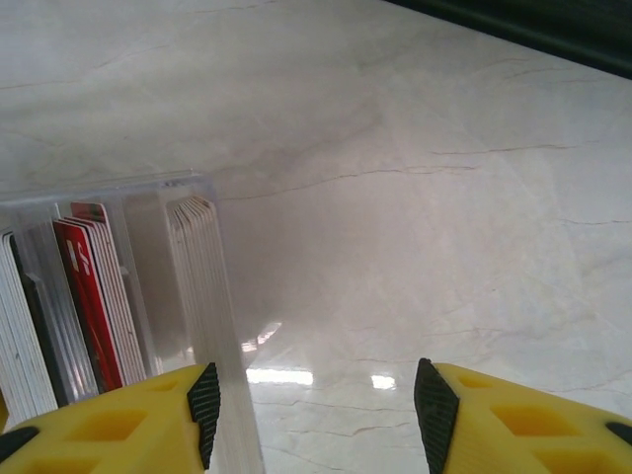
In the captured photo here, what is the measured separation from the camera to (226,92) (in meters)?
0.160

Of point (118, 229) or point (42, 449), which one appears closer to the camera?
point (42, 449)

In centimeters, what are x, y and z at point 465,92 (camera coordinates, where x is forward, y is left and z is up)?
(16.2, -6.5, 6.1)

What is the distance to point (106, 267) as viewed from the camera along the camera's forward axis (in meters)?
0.121

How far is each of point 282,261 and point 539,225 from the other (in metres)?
0.117

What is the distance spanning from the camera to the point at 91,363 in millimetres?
129

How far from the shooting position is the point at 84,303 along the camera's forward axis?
124 mm

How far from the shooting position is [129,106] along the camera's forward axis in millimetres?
161

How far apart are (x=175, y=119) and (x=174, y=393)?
0.402 feet

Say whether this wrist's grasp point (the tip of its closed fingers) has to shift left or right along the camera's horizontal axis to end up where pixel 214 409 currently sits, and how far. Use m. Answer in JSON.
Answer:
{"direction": "left", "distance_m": 0.024}

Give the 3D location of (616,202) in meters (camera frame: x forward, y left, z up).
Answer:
(0.172, -0.137, 0.016)

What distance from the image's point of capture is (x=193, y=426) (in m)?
0.076

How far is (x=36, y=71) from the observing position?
15.7 centimetres

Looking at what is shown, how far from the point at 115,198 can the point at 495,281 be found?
17.3 cm

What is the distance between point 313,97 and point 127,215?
3.69 inches

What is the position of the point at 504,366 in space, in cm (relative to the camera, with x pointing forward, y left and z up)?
(18.9, -9.4, -6.3)

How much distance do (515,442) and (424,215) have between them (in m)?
0.123

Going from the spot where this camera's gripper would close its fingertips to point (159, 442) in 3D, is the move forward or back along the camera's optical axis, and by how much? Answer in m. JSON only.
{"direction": "back", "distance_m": 0.032}

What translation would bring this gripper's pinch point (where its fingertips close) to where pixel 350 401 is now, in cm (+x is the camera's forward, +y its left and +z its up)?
(9.8, -1.8, -4.5)

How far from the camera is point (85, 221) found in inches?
4.74

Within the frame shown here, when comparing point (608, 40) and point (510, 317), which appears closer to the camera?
point (608, 40)

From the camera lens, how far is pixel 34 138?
0.163 m

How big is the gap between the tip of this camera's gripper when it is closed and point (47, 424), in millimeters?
54

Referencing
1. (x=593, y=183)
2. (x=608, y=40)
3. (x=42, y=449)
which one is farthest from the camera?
(x=593, y=183)

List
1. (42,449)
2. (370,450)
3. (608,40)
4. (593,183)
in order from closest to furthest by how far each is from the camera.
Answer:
(42,449) → (608,40) → (593,183) → (370,450)

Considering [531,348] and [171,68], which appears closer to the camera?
[171,68]

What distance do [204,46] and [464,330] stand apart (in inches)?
6.71
